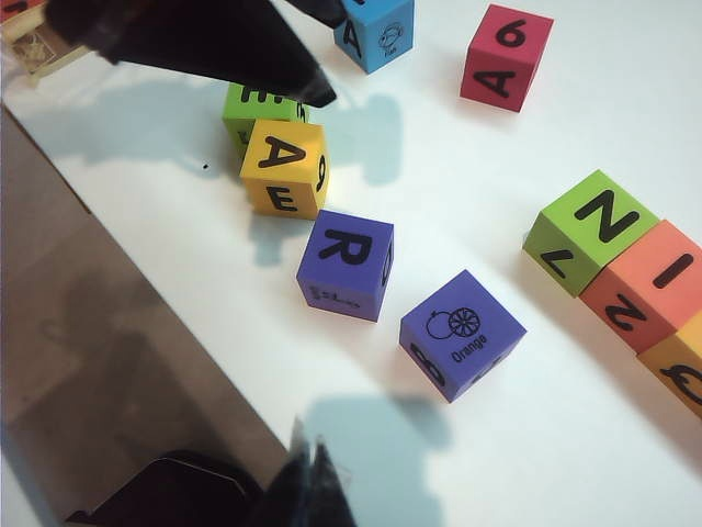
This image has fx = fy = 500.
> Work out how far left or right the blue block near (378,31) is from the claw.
Right 1.8 centimeters.
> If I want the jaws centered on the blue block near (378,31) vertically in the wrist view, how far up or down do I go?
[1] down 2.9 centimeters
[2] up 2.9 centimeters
[2] up 2.9 centimeters
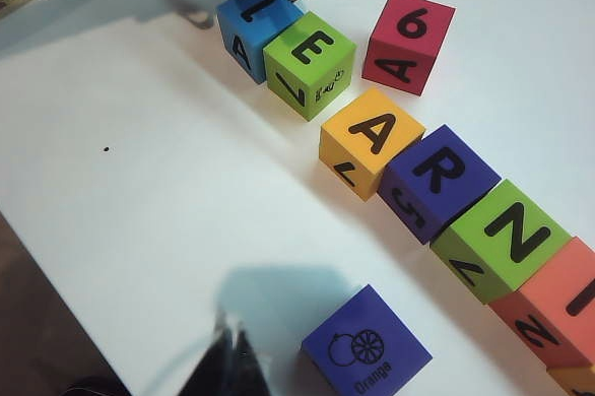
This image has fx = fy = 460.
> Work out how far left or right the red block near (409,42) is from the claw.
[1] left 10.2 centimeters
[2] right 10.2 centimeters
[2] right 10.2 centimeters
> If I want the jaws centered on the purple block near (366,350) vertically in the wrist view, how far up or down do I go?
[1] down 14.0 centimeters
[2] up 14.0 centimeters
[1] down 14.0 centimeters
